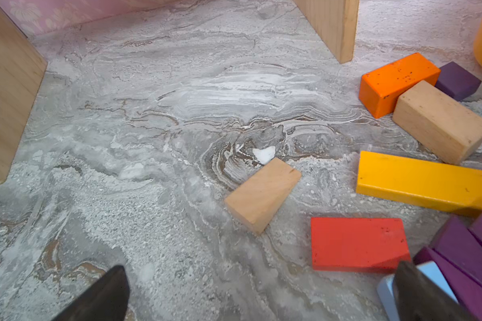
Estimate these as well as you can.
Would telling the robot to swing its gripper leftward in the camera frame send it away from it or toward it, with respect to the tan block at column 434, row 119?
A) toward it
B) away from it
B
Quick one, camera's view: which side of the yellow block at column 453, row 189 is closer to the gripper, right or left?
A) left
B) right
A
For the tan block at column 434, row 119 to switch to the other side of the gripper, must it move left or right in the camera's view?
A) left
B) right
A
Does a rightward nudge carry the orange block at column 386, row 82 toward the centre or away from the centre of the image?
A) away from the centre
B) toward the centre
A
